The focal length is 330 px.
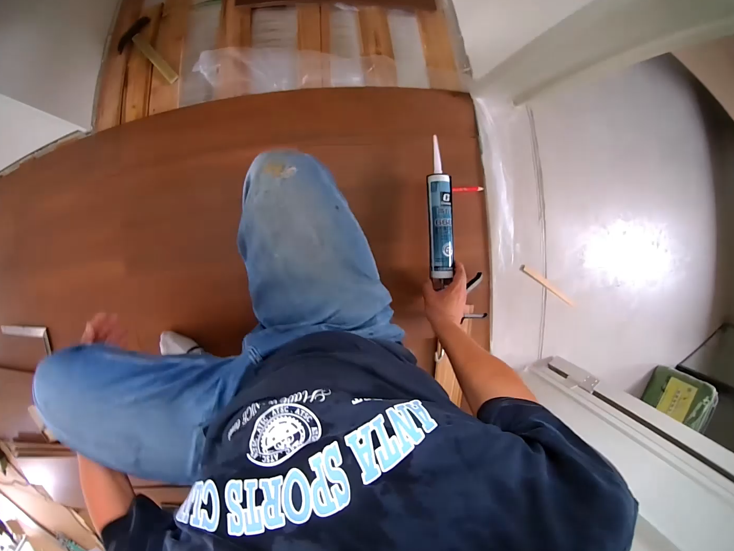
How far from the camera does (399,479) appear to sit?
19.0cm

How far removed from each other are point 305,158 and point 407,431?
17.96 inches

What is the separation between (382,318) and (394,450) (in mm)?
322

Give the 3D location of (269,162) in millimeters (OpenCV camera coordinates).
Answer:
(-161, -187, 502)

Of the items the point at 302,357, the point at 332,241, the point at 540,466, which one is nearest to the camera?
the point at 540,466

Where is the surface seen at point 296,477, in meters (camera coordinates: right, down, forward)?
(-0.057, 0.166, 0.227)

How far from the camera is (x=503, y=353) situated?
863 mm

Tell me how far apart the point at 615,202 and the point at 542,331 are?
1.841 feet

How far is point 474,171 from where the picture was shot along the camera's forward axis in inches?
30.07

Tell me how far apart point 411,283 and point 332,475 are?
0.574 metres

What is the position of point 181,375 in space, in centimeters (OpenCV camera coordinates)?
(-26.3, 14.3, 39.3)

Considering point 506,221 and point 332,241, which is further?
point 506,221

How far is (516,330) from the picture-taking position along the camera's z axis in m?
0.857

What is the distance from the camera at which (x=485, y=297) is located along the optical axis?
0.818 m

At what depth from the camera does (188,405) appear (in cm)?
37.5

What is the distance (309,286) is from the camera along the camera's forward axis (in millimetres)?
495

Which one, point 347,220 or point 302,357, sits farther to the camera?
point 347,220

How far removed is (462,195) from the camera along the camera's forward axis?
2.455 feet

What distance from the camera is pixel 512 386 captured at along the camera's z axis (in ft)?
1.431

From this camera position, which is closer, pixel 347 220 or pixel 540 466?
pixel 540 466

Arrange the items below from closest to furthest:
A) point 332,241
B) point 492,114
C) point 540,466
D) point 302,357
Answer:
1. point 540,466
2. point 302,357
3. point 332,241
4. point 492,114

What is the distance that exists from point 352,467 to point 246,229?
1.390 ft

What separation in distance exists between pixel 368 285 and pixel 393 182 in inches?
11.00
